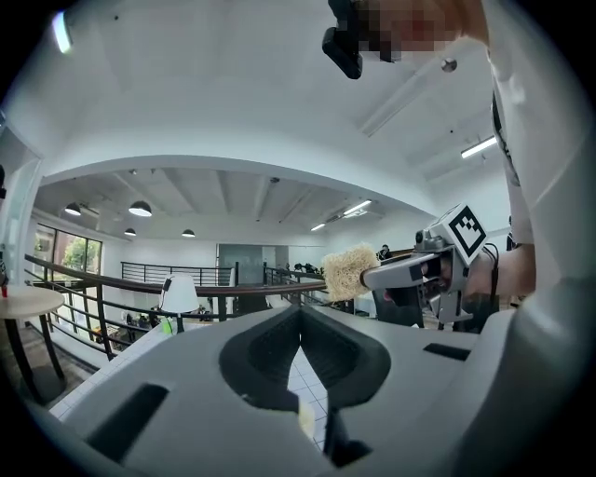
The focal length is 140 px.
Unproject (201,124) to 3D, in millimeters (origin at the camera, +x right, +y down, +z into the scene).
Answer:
(-1049, -1229, 1101)

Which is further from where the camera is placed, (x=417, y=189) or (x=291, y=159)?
(x=417, y=189)

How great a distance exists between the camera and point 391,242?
4.301 meters

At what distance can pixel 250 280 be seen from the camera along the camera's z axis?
5.660 meters

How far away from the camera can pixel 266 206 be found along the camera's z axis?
5.069 m

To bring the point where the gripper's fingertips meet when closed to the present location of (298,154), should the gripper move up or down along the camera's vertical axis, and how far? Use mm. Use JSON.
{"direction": "up", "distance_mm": 1009}

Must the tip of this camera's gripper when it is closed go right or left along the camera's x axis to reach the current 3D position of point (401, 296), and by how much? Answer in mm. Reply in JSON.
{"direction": "right", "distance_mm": 165}

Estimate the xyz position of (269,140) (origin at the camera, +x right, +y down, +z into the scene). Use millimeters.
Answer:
(-318, -1082, 1369)

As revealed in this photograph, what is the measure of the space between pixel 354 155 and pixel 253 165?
59.92 inches

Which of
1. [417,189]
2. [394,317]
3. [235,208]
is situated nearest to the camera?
[394,317]

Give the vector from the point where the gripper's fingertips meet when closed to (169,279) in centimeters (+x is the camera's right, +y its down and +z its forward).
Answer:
(-64.1, 15.2, 42.2)

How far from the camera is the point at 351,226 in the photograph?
5.694 metres

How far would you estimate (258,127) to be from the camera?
1.346 meters

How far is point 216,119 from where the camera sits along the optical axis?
1.171 metres

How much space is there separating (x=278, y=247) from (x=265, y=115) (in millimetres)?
4987

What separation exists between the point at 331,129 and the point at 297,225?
14.755 ft

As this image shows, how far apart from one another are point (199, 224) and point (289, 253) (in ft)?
12.838

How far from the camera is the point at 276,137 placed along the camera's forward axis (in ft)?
4.618

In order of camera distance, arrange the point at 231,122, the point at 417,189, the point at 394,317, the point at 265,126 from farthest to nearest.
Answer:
the point at 417,189 → the point at 265,126 → the point at 231,122 → the point at 394,317

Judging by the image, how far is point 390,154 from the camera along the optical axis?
7.807 ft

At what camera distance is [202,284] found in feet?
16.033

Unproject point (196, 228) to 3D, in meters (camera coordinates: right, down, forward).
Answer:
(-4.140, -0.348, 4.979)

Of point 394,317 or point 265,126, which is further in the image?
point 265,126

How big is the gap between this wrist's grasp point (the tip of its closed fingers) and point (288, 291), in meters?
1.185

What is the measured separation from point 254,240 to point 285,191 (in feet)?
8.693

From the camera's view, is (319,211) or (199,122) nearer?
(199,122)

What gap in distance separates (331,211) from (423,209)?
3.264m
